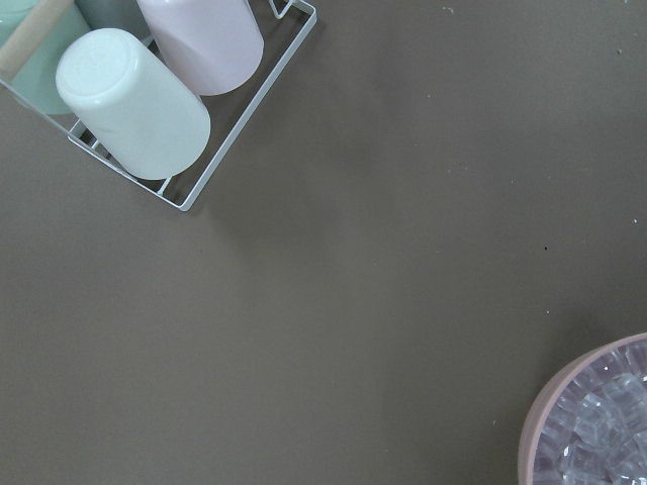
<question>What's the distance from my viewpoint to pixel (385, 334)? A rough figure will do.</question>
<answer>0.40 m</answer>
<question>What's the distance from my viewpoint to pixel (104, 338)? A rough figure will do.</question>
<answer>0.41 m</answer>
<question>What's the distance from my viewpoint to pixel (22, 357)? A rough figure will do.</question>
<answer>0.41 m</answer>
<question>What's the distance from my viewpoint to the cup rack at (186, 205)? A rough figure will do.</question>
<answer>0.42 m</answer>
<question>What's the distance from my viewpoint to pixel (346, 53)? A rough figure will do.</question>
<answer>0.44 m</answer>
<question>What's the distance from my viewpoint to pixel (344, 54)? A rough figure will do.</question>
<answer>0.44 m</answer>
